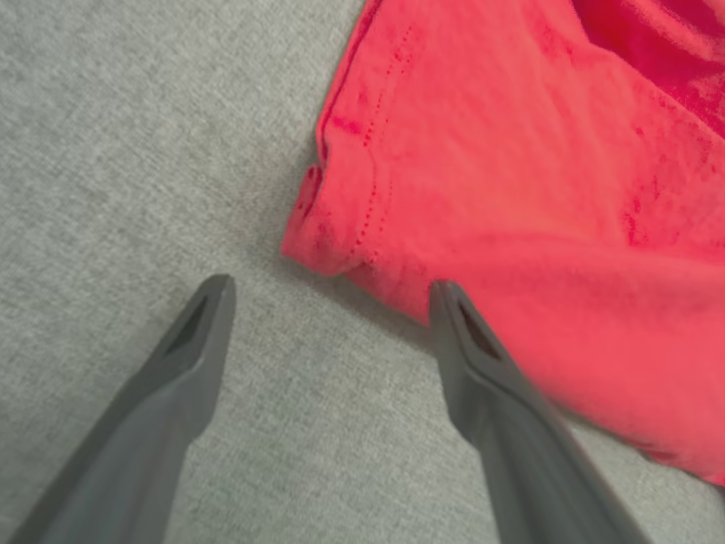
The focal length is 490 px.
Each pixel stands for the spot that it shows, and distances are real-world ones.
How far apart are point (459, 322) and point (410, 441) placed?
0.061 meters

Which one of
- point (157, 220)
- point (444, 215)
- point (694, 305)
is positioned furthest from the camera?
point (694, 305)

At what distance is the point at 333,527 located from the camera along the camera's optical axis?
0.407ft

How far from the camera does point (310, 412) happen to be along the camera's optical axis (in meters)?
0.122

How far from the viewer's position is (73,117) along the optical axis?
9.5 centimetres

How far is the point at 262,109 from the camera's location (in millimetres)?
123

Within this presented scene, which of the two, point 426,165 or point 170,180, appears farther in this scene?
point 426,165

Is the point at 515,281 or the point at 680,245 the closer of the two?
the point at 515,281

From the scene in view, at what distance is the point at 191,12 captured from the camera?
114 millimetres

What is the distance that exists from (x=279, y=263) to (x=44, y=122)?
0.195ft

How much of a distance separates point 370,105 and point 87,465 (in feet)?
0.381

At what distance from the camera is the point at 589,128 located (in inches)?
8.87

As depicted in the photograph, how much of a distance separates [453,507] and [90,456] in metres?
0.116

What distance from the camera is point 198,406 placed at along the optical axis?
0.081 metres

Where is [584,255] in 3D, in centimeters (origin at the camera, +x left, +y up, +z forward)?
(-7.4, 0.6, 16.9)

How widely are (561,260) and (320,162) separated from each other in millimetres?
86

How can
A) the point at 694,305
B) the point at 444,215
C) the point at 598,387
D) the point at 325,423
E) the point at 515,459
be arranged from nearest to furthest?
the point at 515,459 < the point at 325,423 < the point at 444,215 < the point at 598,387 < the point at 694,305

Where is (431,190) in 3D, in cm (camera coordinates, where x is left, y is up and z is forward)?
(-2.0, 2.4, 14.6)

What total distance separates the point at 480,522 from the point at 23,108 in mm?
165

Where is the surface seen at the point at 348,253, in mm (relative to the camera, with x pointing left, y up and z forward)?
(4, 5, 118)

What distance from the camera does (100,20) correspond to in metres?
0.101

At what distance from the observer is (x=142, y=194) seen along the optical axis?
0.334 feet
